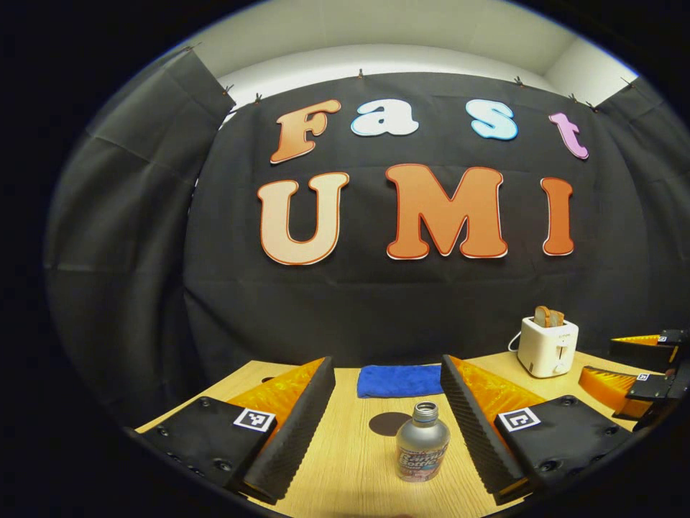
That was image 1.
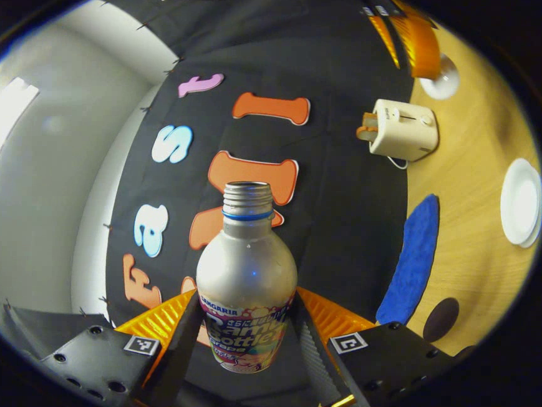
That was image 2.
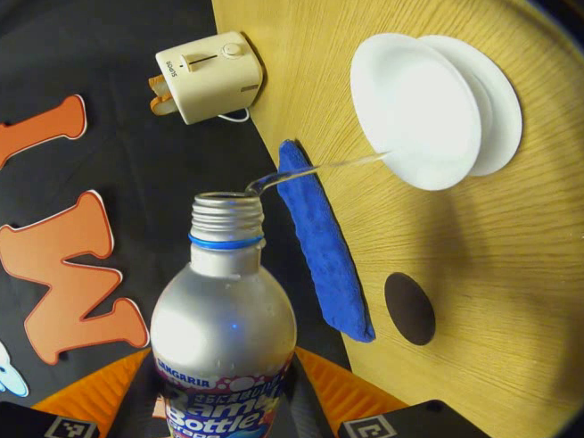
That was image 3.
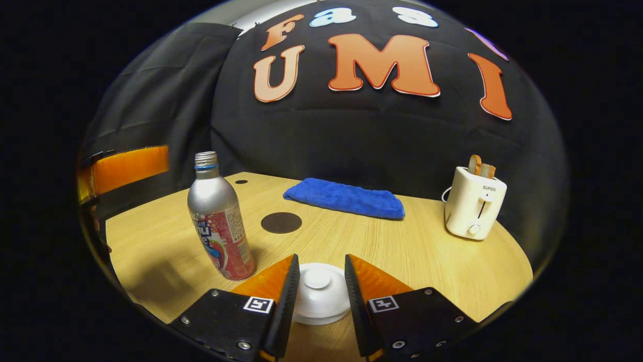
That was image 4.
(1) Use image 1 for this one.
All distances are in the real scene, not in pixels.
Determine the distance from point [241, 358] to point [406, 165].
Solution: About 75.2 centimeters
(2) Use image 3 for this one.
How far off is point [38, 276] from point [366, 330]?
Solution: About 62.5 centimeters
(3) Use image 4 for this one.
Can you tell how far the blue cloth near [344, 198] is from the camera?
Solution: About 45.9 centimeters
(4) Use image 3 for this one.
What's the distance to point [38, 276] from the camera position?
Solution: About 39.8 centimeters
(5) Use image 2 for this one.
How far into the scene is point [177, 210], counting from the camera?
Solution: About 64.1 centimeters
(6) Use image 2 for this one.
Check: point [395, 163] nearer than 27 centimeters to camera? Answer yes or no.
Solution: No
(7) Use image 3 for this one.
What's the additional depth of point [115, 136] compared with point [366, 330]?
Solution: About 13.9 centimeters
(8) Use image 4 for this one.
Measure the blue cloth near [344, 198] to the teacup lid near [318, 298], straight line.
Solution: About 36.1 centimeters
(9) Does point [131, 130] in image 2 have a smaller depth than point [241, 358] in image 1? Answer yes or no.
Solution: No
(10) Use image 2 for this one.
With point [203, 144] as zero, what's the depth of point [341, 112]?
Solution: About -10.7 centimeters
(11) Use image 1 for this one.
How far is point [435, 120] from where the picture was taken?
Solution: About 52.2 centimeters
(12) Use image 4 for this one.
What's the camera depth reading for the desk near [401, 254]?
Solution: About 24.5 centimeters
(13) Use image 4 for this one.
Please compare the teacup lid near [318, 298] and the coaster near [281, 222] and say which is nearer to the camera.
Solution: The teacup lid
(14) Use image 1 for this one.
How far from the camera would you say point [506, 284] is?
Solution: About 49.7 centimeters
